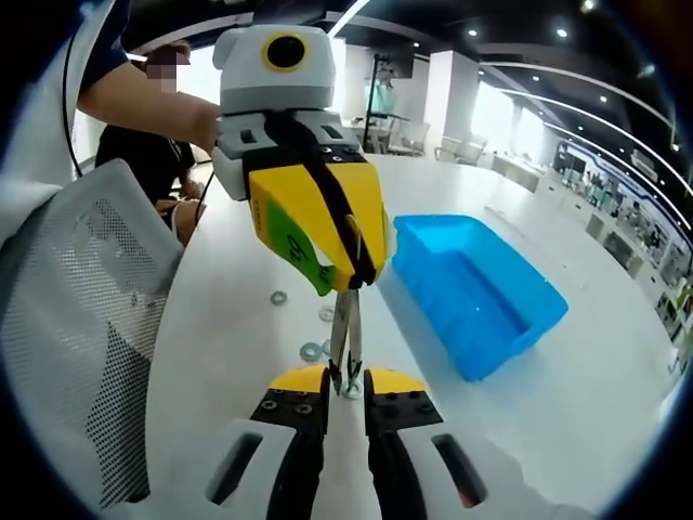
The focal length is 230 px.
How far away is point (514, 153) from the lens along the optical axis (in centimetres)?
349.8

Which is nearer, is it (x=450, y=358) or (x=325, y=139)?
(x=325, y=139)

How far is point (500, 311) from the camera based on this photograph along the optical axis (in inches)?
7.80

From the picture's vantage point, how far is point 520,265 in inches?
7.58

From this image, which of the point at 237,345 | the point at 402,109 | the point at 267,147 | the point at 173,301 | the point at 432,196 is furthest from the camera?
the point at 402,109

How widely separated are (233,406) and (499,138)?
5214 mm

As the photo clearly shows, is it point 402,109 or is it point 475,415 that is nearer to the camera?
point 475,415

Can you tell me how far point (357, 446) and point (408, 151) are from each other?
3.499 m

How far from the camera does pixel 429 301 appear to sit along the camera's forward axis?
18.6 cm

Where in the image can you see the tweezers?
(347, 332)

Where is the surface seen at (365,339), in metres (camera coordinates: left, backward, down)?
(-0.013, -0.171, 0.058)

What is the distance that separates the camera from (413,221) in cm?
23.0

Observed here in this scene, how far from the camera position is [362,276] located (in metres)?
0.066

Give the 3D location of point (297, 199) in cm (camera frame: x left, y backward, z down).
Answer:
(1.6, -6.8, -2.0)

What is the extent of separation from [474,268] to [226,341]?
27.4 cm

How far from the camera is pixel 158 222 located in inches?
8.13

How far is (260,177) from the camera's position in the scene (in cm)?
7.0
